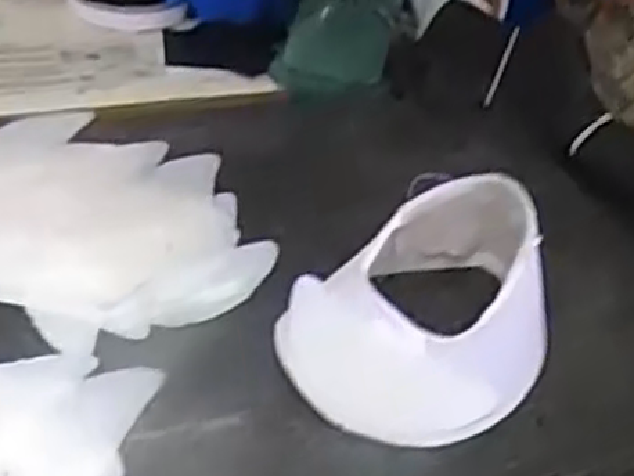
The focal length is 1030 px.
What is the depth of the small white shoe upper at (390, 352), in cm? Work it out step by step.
Edges: (446, 180), (445, 445)
Physical size ≈ 13.7 cm
Size in the image = sqrt((446 - 445)^2 + (445 - 180)^2) = 265 px
Depth = focal length * physical size / size in the image = 1030 * 13.7 / 265 = 53.2 cm
